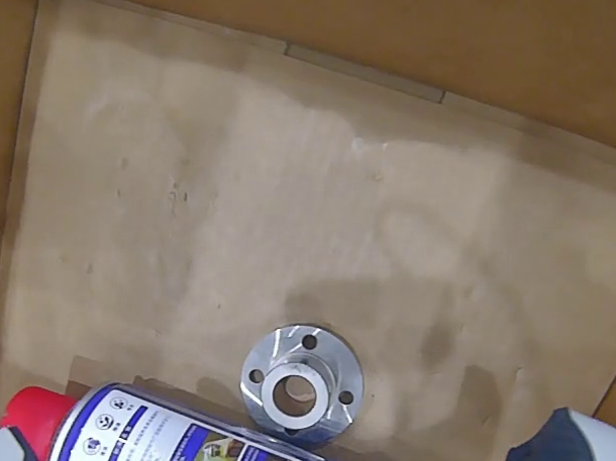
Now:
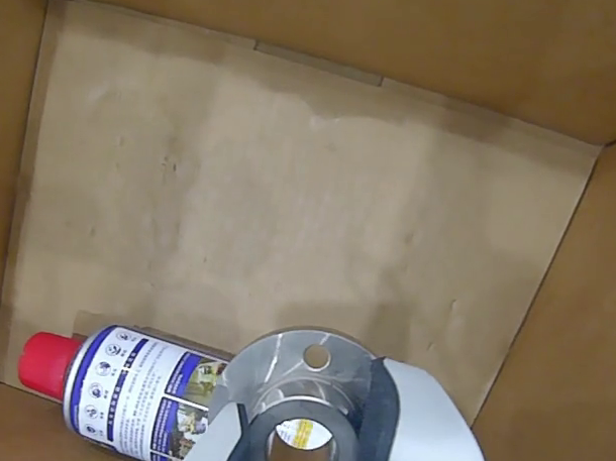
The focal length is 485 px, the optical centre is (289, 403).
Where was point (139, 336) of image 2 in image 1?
[138, 402]
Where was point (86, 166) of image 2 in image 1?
[83, 192]
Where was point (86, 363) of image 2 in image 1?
[73, 435]
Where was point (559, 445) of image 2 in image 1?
out of view
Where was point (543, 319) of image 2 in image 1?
out of view
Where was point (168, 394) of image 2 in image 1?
out of view
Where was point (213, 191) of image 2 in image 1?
[231, 225]
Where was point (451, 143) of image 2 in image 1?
[529, 178]
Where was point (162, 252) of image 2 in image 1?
[169, 295]
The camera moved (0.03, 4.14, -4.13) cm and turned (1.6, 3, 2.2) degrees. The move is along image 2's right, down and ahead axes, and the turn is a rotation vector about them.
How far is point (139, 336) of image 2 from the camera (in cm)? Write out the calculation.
Match in image 1: (138, 402)
Lens distortion: small
Corrected for the turn = (138, 402) rotated by (-1.6, -3, -2.2) degrees = (110, 422)
Parallax in y = 422 - 336 = 86 px
Pixels from centre = 422 - 403 = 19 px
Depth = (focal length · move down - pixels from centre · move ahead) / parallax = (485 · 4.14 - 19 · (-4.13)) / 86 = (2007.9 - (-78.47)) / 86 = 2086.37 / 86 = 24.3 cm
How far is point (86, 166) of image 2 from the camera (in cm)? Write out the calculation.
Match in image 1: (83, 192)
Lens distortion: small
Corrected for the turn = (83, 192) rotated by (-1.6, -3, -2.2) degrees = (47, 212)
Parallax in y = 212 - 166 = 46 px
Pixels from centre = 212 - 403 = -191 px
Depth = (focal length · move down - pixels from centre · move ahead) / parallax = (485 · 4.14 - (-191) · (-4.13)) / 46 = (2007.9 - 788.83) / 46 = 1219.07 / 46 = 26.5 cm
